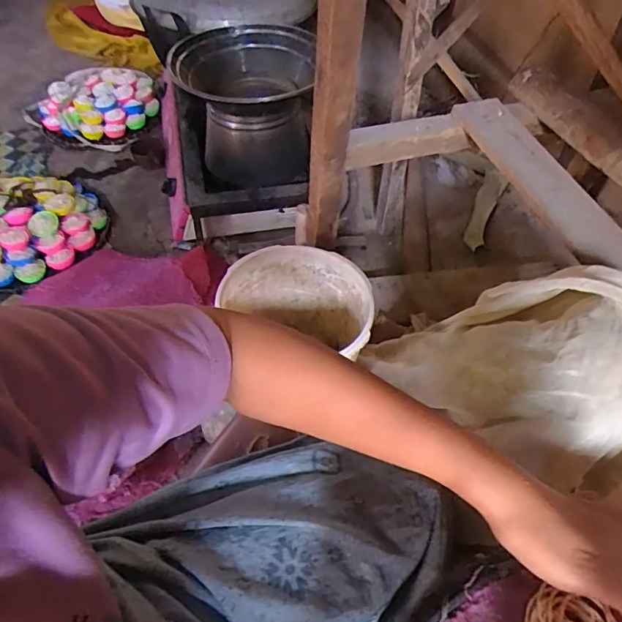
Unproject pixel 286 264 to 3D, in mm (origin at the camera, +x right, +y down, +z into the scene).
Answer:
(-41, -77, 782)

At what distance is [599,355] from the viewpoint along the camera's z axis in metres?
0.485

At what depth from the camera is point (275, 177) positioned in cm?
99.1

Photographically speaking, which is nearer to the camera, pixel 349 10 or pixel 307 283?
pixel 349 10

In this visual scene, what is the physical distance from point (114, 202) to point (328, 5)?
0.805 meters

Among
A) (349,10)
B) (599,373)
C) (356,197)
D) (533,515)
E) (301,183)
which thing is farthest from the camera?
(356,197)

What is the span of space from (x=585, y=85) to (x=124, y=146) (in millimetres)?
1161

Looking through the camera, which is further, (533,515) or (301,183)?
(301,183)

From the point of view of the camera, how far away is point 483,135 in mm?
802

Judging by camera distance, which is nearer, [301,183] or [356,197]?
[301,183]

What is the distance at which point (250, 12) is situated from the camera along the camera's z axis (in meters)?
1.046

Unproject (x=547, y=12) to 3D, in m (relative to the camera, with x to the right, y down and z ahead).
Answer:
(0.701, -0.883, 1.394)

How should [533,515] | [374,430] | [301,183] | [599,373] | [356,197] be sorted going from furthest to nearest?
[356,197] → [301,183] → [599,373] → [374,430] → [533,515]

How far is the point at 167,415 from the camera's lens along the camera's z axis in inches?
11.83

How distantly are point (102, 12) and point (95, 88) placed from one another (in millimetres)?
536

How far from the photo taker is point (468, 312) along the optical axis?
704 mm

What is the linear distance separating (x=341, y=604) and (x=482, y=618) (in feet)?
0.620

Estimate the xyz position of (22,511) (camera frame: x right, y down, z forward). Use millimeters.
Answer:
(-134, 93, 219)

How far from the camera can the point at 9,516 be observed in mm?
213

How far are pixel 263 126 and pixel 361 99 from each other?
865 millimetres

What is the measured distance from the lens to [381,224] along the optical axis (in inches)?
44.53

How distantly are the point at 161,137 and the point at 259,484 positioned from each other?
3.343 ft

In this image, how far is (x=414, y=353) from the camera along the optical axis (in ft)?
2.373
